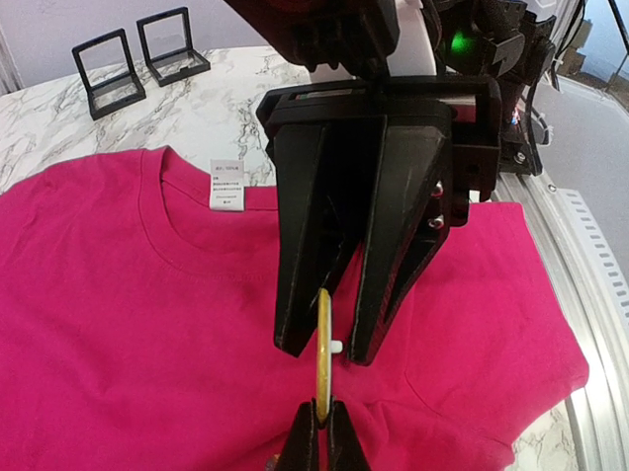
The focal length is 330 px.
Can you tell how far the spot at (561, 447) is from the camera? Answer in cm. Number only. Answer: 14.2
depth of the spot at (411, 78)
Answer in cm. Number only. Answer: 11.3
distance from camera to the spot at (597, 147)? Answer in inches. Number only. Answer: 13.9
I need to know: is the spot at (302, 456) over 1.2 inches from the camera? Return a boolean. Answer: True
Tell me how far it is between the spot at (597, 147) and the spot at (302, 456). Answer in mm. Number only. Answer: 539
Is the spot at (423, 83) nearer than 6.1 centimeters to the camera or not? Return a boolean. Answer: False
